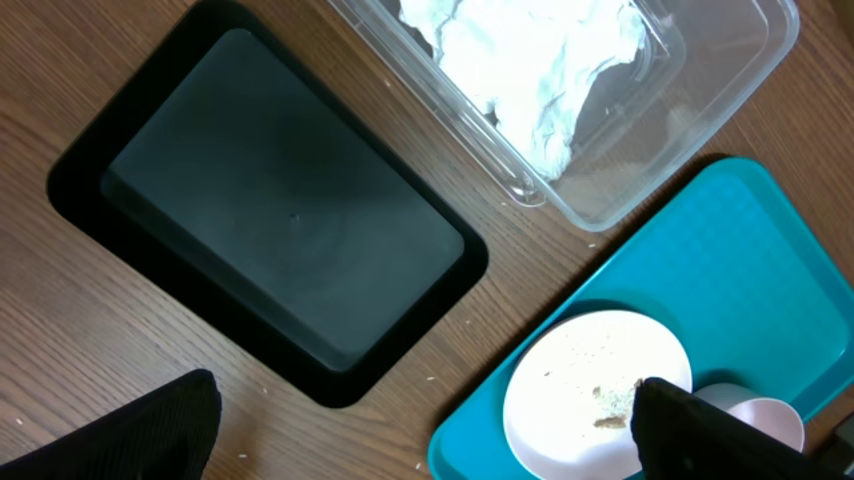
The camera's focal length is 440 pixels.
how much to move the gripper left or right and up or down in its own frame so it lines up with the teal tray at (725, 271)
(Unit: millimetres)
In the tool frame, pointing the fingers straight at the teal tray at (725, 271) calls for a shift of 285 mm to the right and 136 mm down.

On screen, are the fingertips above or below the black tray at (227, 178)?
The fingertips appear below the black tray at (227, 178) in the image.

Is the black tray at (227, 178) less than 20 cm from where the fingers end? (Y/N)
N

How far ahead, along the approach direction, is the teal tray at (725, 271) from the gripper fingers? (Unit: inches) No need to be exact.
About 11 in, forward only.

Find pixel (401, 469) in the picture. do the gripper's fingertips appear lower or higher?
In the picture, the gripper's fingertips appear higher than pixel (401, 469).

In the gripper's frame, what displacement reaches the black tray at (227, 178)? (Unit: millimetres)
The gripper should go 156 mm to the left, 30 mm down and 249 mm forward.

